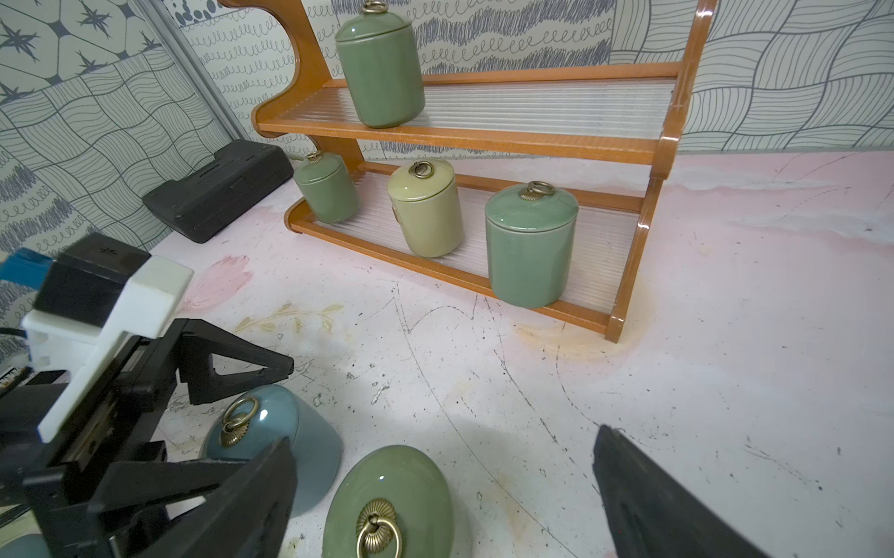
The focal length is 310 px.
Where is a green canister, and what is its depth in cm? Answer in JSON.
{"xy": [423, 192], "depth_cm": 33.4}
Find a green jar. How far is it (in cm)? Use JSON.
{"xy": [324, 181], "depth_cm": 43.9}
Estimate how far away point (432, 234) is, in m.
0.37
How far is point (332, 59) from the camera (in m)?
0.56
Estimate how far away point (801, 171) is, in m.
0.38
